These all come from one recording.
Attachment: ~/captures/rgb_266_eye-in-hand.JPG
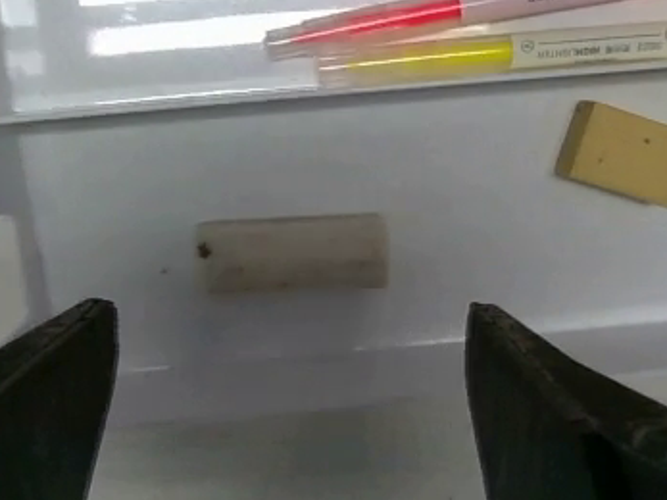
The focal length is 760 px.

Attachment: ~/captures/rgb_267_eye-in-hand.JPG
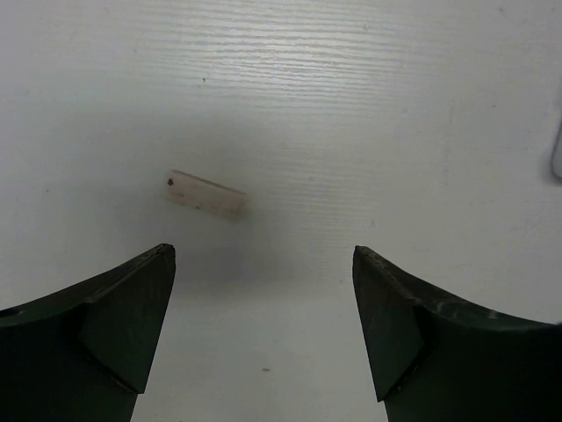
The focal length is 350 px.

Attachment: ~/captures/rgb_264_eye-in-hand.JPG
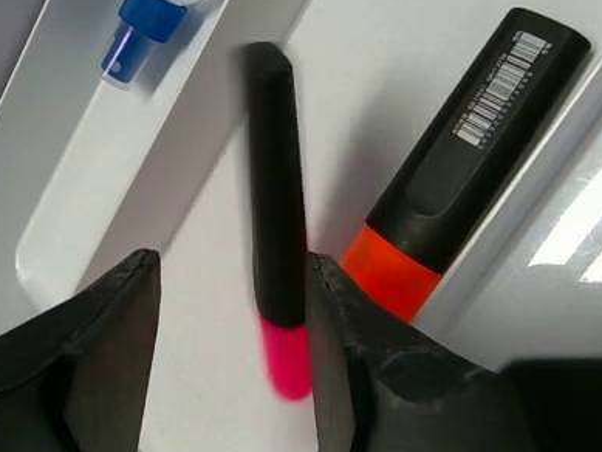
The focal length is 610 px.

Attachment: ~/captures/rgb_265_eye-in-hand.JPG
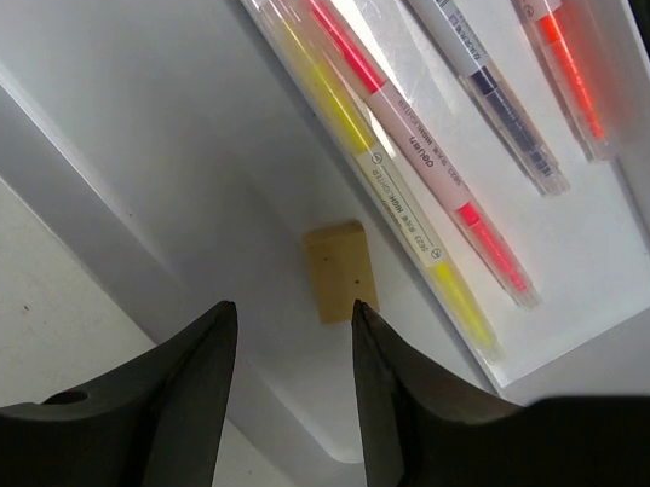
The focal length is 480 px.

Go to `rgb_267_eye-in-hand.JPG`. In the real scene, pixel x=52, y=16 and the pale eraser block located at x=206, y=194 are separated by 0.134 meters, point to point.
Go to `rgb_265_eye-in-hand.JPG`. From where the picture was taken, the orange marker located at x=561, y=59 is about 0.152 meters away.
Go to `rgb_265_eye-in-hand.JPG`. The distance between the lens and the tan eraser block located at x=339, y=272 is 0.165 meters.
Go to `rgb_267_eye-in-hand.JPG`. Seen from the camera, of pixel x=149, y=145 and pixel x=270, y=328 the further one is pixel x=270, y=328.
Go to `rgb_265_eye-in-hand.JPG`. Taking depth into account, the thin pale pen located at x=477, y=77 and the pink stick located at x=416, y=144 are 0.028 meters apart.
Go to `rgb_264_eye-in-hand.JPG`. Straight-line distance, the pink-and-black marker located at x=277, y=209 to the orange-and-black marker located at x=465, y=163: 0.068 meters.
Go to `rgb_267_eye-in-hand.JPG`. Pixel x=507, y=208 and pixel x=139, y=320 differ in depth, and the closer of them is pixel x=139, y=320.
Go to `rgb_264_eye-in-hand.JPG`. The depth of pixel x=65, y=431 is 0.076 meters.
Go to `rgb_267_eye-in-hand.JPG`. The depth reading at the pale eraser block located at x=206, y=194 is 0.227 meters.
